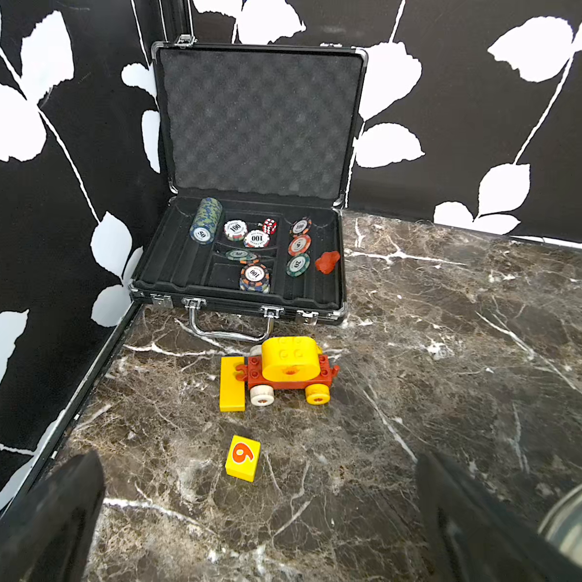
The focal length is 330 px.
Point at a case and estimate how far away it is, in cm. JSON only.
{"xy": [257, 107], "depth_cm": 48.6}
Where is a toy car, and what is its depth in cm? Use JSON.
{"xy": [293, 366], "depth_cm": 34.2}
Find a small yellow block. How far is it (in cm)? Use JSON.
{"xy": [244, 447], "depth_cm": 32.2}
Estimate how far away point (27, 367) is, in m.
0.352
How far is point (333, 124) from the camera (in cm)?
48.5
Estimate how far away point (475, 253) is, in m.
0.529
